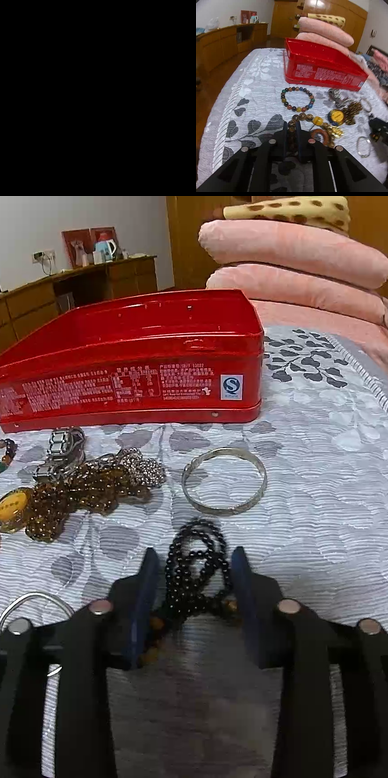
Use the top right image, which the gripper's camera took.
Operator: Estimate the camera's range to pixel [254, 52]. Use centimetres.
Robot: 32.1
Operator: What's the z-distance of the grey leaf-patterned bedspread at [256, 82] from the camera, in centimetres?
Robot: 18.3
Operator: Say which is nearer to the lens: the open red tin box at [321, 69] or pixel [231, 108].
Robot: pixel [231, 108]
Operator: From where this photo was taken, how far away is pixel [216, 70], in centimetres?
Robot: 98.8
Operator: does pixel [271, 38] exceed 230 cm in distance from the camera
(Y/N)
Robot: Y
Operator: Using depth, how far is pixel [231, 108] from the grey leaf-patterned bedspread at [256, 82], in centimetres?
Robot: 7.9
Operator: Order pixel [317, 102] and pixel [227, 49] by distance to the camera: which is closest?
Robot: pixel [317, 102]
